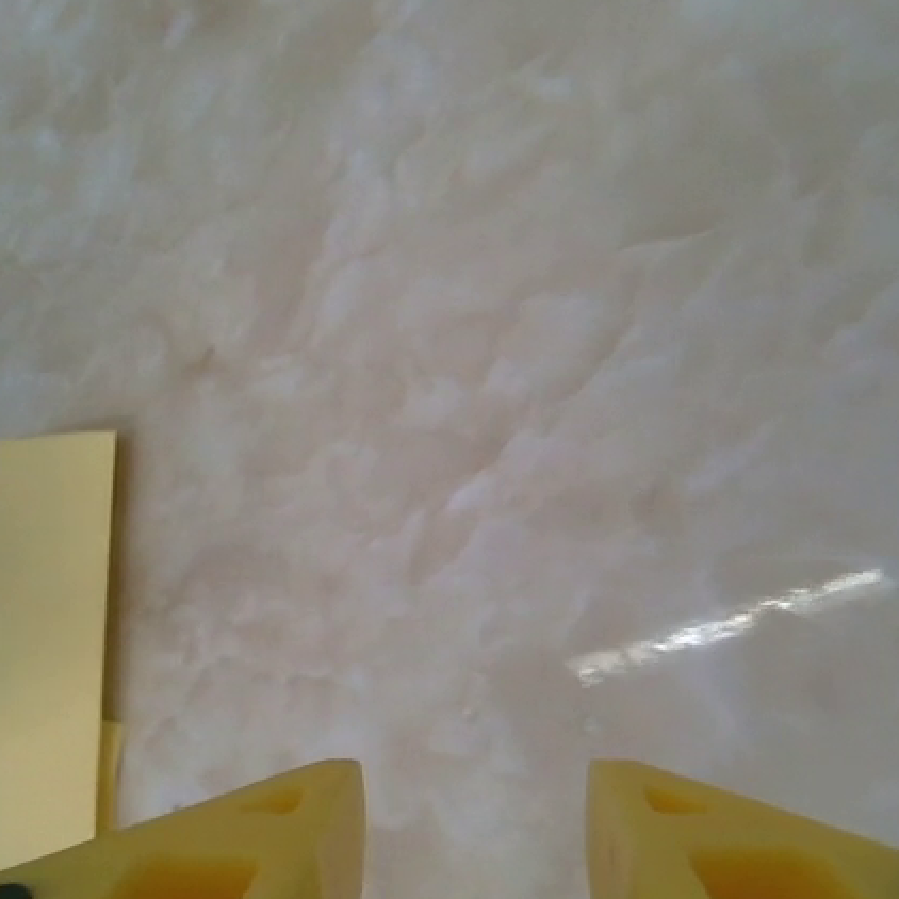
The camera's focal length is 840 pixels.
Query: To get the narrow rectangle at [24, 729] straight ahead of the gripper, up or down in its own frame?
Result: down
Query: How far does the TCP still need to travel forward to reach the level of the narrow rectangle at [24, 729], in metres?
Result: 0.177m
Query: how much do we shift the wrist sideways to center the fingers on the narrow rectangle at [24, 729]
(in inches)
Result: left: 6.7in
